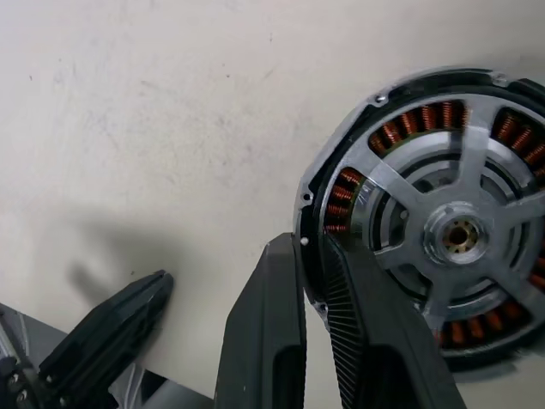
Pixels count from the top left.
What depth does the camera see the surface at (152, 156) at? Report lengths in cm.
21cm
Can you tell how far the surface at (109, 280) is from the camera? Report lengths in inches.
8in
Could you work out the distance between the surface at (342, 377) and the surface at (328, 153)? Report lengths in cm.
6cm
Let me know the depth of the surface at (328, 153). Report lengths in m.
0.10m
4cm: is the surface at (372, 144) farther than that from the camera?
yes
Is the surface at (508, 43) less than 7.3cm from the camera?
no
